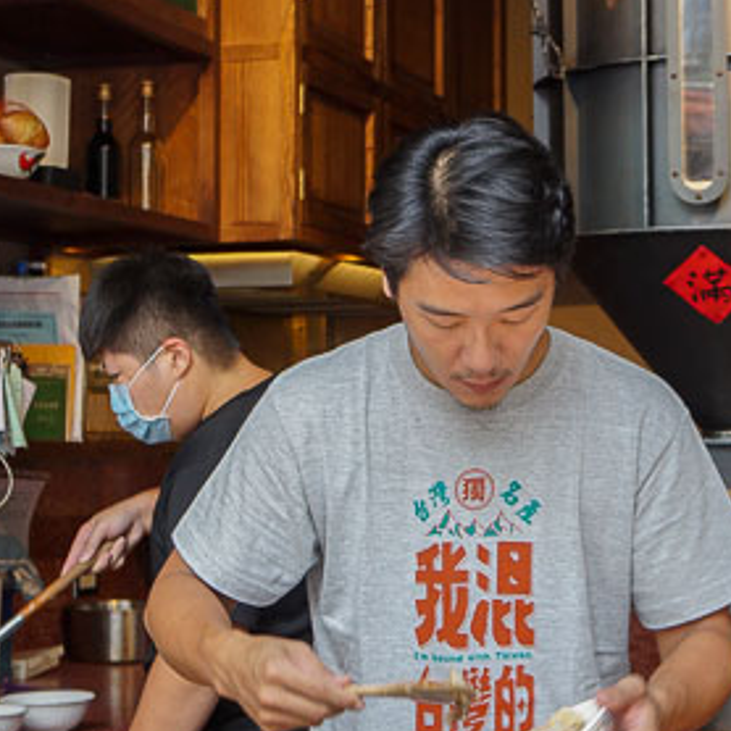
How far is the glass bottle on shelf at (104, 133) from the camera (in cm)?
443.0
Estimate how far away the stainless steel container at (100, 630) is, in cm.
458.6
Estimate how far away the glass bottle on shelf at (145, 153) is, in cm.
451.2
